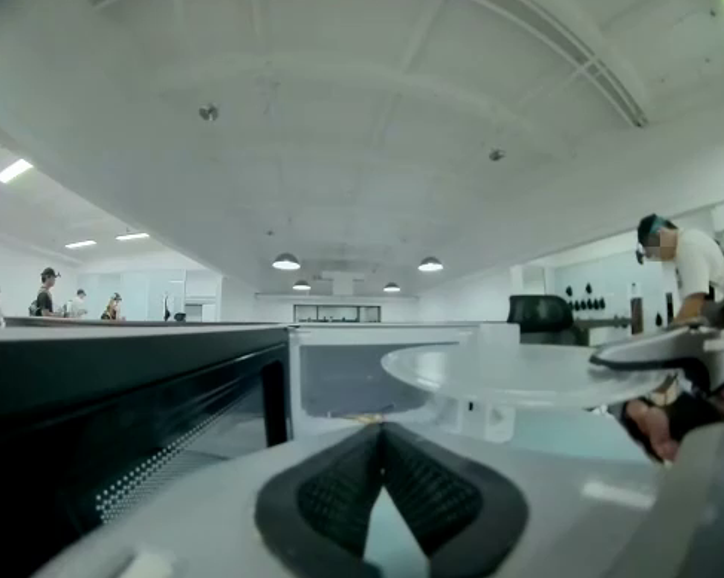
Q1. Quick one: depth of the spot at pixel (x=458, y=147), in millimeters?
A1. about 2581 millimeters

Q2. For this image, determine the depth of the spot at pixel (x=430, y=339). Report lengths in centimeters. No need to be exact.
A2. about 39 centimeters

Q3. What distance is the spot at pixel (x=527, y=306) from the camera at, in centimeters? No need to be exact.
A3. about 98 centimeters

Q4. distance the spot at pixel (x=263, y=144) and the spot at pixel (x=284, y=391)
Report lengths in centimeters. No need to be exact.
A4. about 324 centimeters

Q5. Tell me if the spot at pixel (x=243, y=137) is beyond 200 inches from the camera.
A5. no

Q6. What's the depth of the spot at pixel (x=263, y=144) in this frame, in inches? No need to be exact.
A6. about 101 inches

